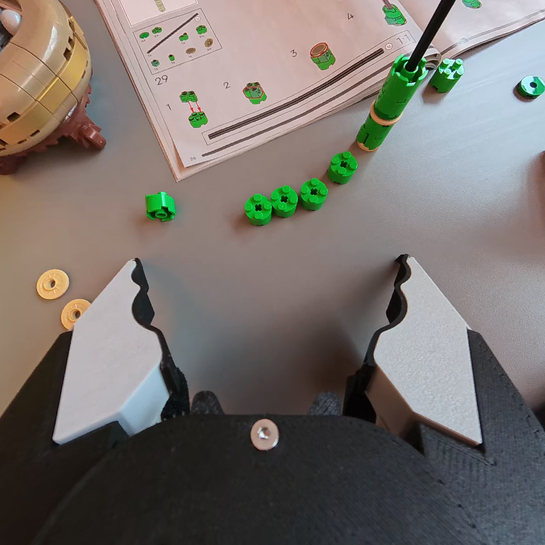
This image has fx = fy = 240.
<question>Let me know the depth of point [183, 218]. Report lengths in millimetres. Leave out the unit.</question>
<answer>148</answer>
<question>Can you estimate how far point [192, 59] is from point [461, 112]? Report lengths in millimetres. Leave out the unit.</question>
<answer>190</answer>
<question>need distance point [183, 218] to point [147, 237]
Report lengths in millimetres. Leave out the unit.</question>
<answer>25</answer>
